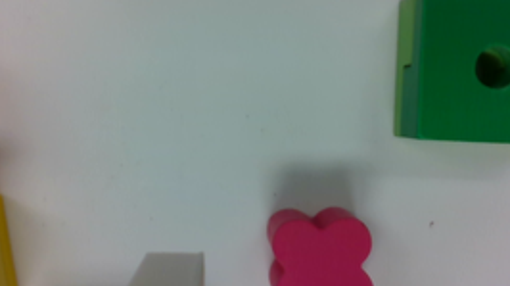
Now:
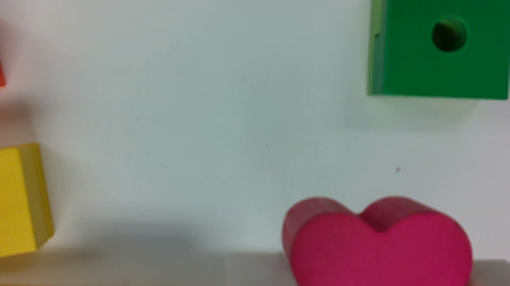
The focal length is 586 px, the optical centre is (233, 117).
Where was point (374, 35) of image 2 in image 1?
[404, 65]
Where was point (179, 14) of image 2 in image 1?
[170, 40]
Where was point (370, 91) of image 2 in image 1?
[399, 131]
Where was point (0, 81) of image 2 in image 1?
out of view
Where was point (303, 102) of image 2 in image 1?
[318, 145]
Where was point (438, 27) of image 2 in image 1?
[481, 58]
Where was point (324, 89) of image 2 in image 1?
[343, 129]
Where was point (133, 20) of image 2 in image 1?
[116, 47]
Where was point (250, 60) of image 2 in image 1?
[255, 95]
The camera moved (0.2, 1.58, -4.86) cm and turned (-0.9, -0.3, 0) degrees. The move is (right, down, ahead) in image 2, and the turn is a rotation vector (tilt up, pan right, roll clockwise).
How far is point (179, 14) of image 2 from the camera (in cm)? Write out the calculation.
In image 1: (170, 40)
Lens distortion: small
With the camera's turn undone = (170, 40) rotated by (0.9, 0.3, 0) degrees = (173, 31)
Disparity in y = 31 - 14 = 17 px
Pixels from centre = 31 - 117 = -86 px
Depth = (focal length * move down - pixels from centre * move ahead) / disparity = (586 * 1.58 - (-86) * (-4.86)) / 17 = (925.88 - 417.96) / 17 = 507.92 / 17 = 29.9 cm
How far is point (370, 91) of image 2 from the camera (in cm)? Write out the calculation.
In image 1: (399, 131)
Lens distortion: small
With the camera's turn undone = (399, 131) rotated by (0.9, 0.3, 0) degrees = (402, 122)
Disparity in x = 402 - 370 = 32 px
Pixels from centre = 402 - 233 = 169 px
Depth = (focal length * move right - pixels from centre * move ahead) / disparity = (586 * 0.2 - 169 * (-4.86)) / 32 = (117.2 - (-821.34)) / 32 = 938.54 / 32 = 29.3 cm
